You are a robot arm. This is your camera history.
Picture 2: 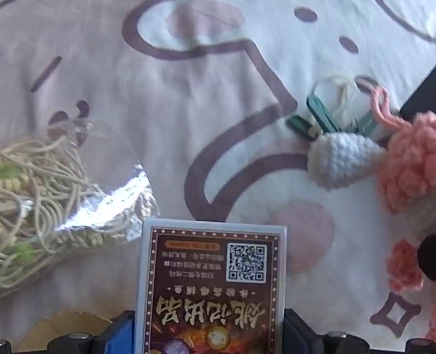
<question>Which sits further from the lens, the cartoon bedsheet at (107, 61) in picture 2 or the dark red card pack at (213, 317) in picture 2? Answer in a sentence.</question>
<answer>Ranking the dark red card pack at (213, 317) in picture 2 and the cartoon bedsheet at (107, 61) in picture 2 by depth, the farther comes out as the cartoon bedsheet.</answer>
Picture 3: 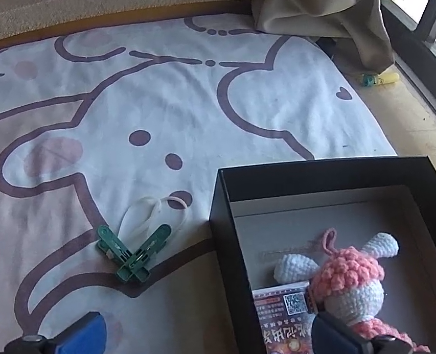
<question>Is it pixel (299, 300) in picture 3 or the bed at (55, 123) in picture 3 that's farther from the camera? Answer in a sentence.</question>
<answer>Comparing how far pixel (299, 300) in picture 3 and the bed at (55, 123) in picture 3 are from the camera, the farther is the bed at (55, 123) in picture 3.</answer>
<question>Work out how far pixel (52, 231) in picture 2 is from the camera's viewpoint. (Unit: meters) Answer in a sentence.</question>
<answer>Relative to the camera, pixel (52, 231) in picture 2 sits at a depth of 0.168 m.</answer>
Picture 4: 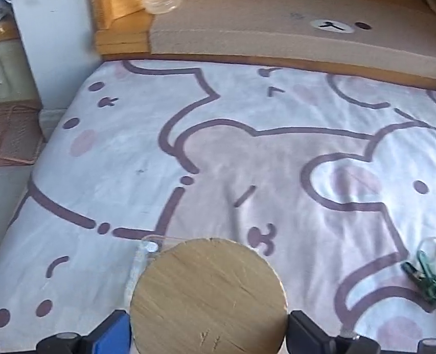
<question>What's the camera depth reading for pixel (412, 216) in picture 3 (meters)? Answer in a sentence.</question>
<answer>Pixel (412, 216) in picture 3 lies at roughly 0.328 m from the camera.</answer>
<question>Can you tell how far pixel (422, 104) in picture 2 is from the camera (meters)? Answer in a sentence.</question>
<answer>From where the picture was taken, pixel (422, 104) in picture 2 is about 0.237 m away.</answer>
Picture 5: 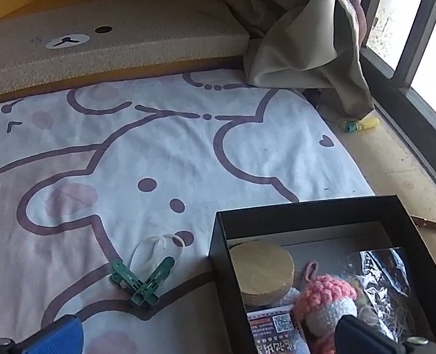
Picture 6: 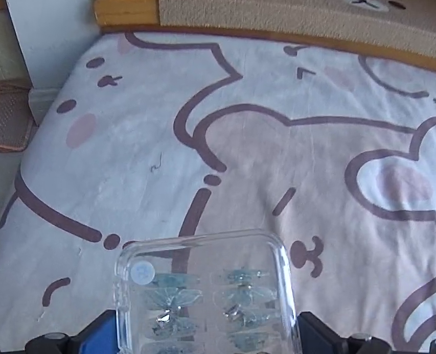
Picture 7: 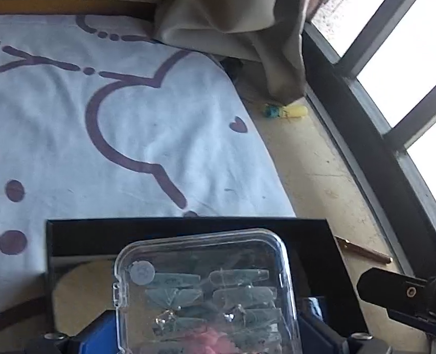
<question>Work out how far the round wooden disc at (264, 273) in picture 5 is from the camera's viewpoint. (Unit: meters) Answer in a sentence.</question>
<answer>From where the picture was taken, the round wooden disc at (264, 273) in picture 5 is about 0.324 m away.</answer>
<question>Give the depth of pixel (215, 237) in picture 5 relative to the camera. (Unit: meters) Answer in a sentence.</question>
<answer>Pixel (215, 237) in picture 5 has a depth from the camera of 0.327 m.</answer>
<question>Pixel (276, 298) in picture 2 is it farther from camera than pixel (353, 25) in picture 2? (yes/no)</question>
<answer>no</answer>
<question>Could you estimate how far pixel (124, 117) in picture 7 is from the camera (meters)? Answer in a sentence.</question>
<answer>The camera is separated from pixel (124, 117) in picture 7 by 0.344 m.</answer>
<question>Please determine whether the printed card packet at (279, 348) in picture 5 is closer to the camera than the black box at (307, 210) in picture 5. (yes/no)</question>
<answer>yes</answer>
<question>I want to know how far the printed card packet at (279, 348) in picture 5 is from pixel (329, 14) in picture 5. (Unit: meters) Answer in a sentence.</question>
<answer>Between the printed card packet at (279, 348) in picture 5 and pixel (329, 14) in picture 5, the distance is 0.436 m.</answer>
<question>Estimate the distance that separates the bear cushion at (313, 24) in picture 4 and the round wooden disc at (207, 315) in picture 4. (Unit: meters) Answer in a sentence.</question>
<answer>Going straight from the bear cushion at (313, 24) in picture 4 to the round wooden disc at (207, 315) in picture 4 covers 0.514 m.</answer>
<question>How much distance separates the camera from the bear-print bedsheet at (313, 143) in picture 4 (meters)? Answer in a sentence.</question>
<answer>Measured from the camera, the bear-print bedsheet at (313, 143) in picture 4 is 0.444 m away.</answer>
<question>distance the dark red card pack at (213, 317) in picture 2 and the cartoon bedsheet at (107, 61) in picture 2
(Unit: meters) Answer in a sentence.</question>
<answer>The segment joining the dark red card pack at (213, 317) in picture 2 and the cartoon bedsheet at (107, 61) in picture 2 has a length of 0.197 m.</answer>
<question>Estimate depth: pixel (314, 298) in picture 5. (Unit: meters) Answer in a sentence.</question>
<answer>The camera is separated from pixel (314, 298) in picture 5 by 0.294 m.</answer>
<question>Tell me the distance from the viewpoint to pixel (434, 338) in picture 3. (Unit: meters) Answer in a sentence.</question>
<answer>The estimated depth of pixel (434, 338) in picture 3 from the camera is 0.270 m.</answer>
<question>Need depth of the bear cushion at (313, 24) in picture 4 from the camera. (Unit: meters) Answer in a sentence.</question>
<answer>The bear cushion at (313, 24) in picture 4 appears at a camera distance of 0.540 m.</answer>
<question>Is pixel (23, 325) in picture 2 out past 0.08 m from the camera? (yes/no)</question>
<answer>yes</answer>
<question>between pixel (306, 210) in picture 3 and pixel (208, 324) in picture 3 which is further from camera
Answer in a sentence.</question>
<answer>Of pixel (306, 210) in picture 3 and pixel (208, 324) in picture 3, the more distant from the viewpoint is pixel (306, 210) in picture 3.</answer>
